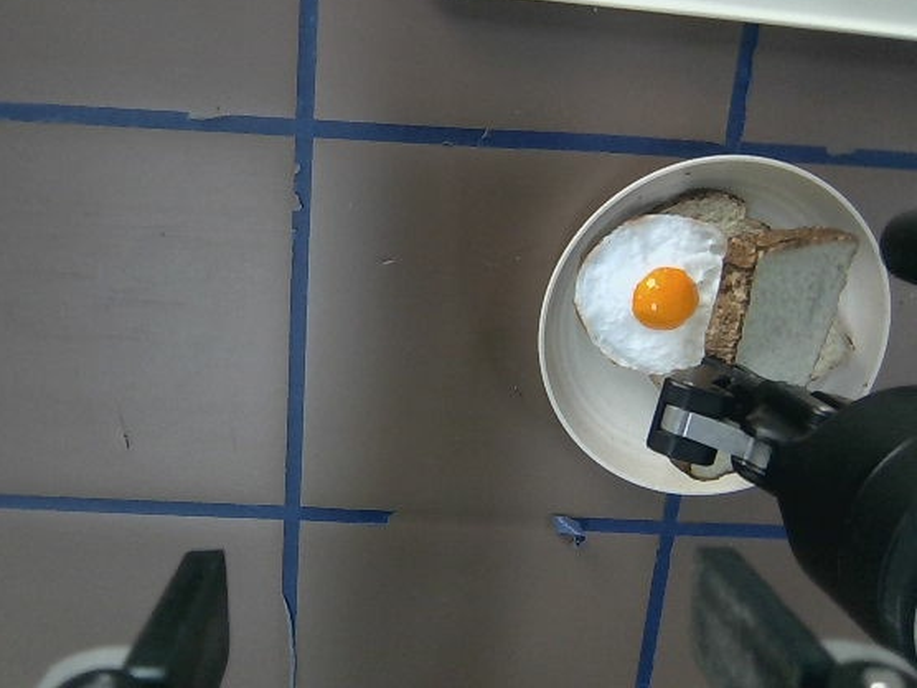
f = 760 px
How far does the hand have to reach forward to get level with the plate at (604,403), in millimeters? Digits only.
299
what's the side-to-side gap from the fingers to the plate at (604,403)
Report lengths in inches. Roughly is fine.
5 right
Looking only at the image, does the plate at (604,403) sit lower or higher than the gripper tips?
higher
